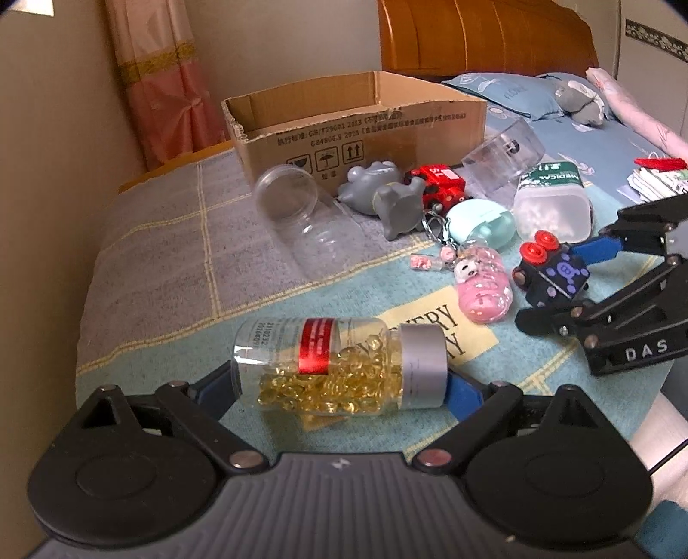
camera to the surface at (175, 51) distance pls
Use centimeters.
56.5 cm from the camera.
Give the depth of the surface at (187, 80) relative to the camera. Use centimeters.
Its depth is about 65.1 cm.
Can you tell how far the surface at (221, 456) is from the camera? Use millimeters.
About 61 mm.
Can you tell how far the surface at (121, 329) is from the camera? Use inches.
7.7 in, roughly.
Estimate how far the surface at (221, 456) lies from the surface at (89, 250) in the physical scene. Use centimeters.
Roughly 44.6 cm in a straight line.
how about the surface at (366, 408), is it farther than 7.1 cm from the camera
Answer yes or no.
Yes
